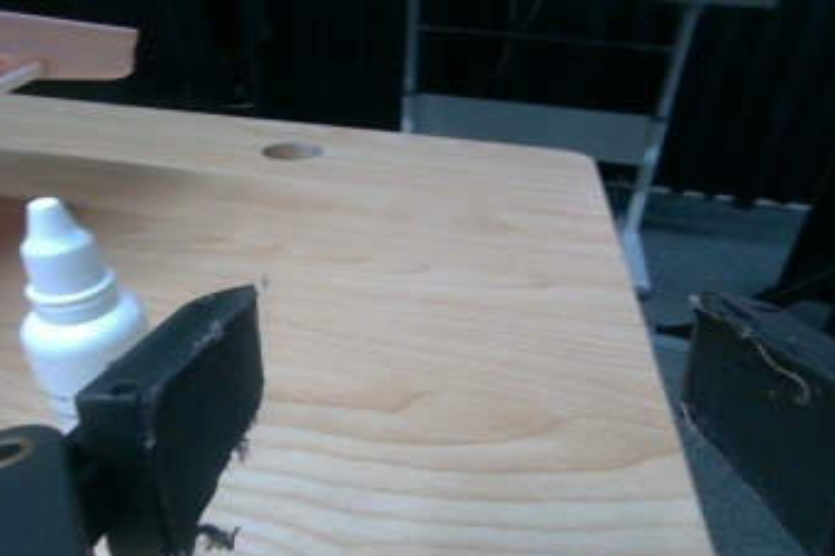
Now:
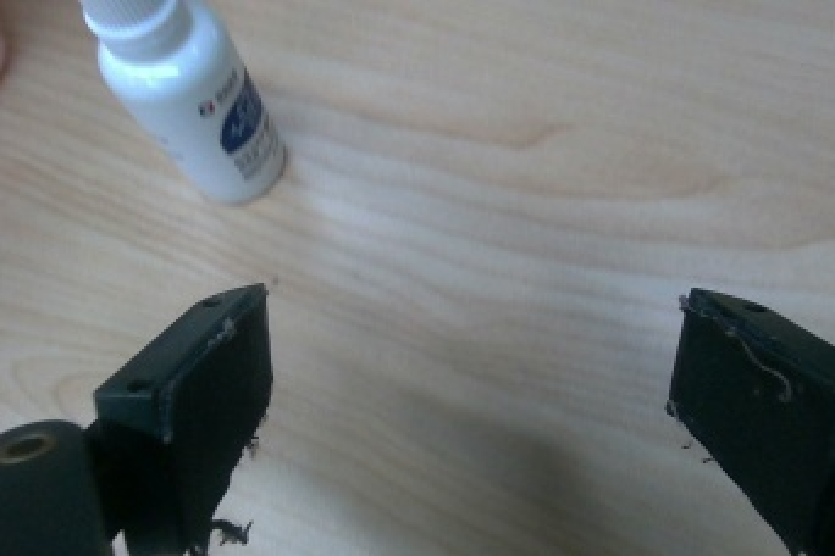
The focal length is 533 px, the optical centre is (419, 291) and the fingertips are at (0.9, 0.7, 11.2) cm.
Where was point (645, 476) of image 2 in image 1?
out of view
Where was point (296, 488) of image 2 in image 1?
out of view
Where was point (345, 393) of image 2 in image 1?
out of view
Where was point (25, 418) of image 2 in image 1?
out of view
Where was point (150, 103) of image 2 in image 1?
[59, 357]
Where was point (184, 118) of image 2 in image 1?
[86, 372]
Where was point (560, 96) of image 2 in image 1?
[421, 372]
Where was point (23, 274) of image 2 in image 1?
out of view
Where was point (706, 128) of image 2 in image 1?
[537, 387]
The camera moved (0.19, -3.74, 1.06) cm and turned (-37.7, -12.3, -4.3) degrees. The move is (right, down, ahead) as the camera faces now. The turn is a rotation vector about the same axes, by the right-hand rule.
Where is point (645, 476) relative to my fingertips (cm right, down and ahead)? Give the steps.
Match in image 1: out of view, so can't triangulate
Estimated depth ≈ 13.1 cm
Right of the camera = (x - centre x) * depth / focal length = (645 - 419) * 13.1 / 533 = 5.6 cm
Down from the camera = (y - centre y) * depth / focal length = (476 - 291) * 13.1 / 533 = 4.5 cm
From the fingertips = (right, down, depth) - fingertips = (5.6, 4.5, 13.1) - (0.9, 0.7, 11.2) = (4.7, 3.8, 1.9) cm
Would closing now pinch that exact spot? no
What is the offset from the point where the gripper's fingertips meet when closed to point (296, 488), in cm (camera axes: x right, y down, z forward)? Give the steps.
Match in image 1: out of view, so can't triangulate
Estimated depth ≈ 13.5 cm
Right of the camera = (x - centre x) * depth / focal length = (296 - 419) * 13.5 / 533 = -3.1 cm
Down from the camera = (y - centre y) * depth / focal length = (488 - 291) * 13.5 / 533 = 5.0 cm
From the fingertips = (right, down, depth) - fingertips = (-3.1, 5.0, 13.5) - (0.9, 0.7, 11.2) = (-4.0, 4.3, 2.3) cm
Would closing now pinch that exact spot? no
